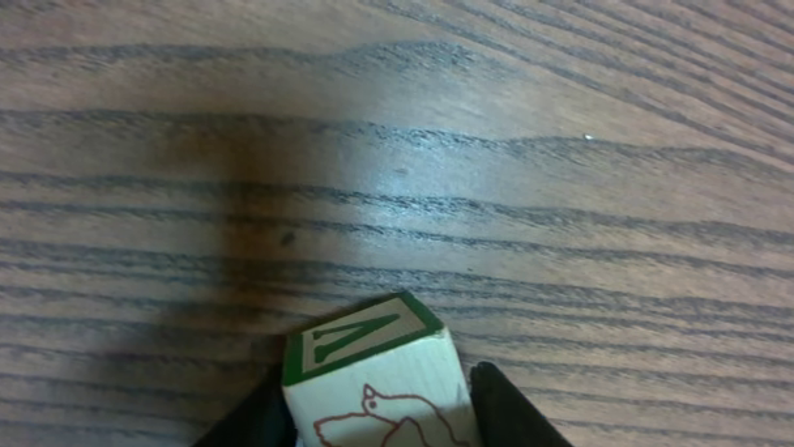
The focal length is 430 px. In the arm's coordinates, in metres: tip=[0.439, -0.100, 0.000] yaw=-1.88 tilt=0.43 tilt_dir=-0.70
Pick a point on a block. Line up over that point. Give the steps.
Block: at (365, 343)
Where the gripper would land: (373, 386)
Error right in the picture ≈ -0.003 m
Error up in the picture ≈ 0.014 m
Picture right, in the arm's axes = (cos(yaw), sin(yaw)) = (cos(-1.88), sin(-1.88)) = (-0.304, -0.953)
Picture up, in the arm's axes = (-sin(yaw), cos(yaw)) = (0.953, -0.304)
Move = error right × picture right + error up × picture up = -0.003 × (-0.304, -0.953) + 0.014 × (0.953, -0.304) = (0.014, -0.001) m
Target = tip + move = (0.439, -0.100) + (0.014, -0.001) = (0.453, -0.101) m
Distance to move = √(0.014² + (-0.001)²) = 0.014 m
Lined up before moving (within 0.02 m)? 0.014 < 0.02, so yes
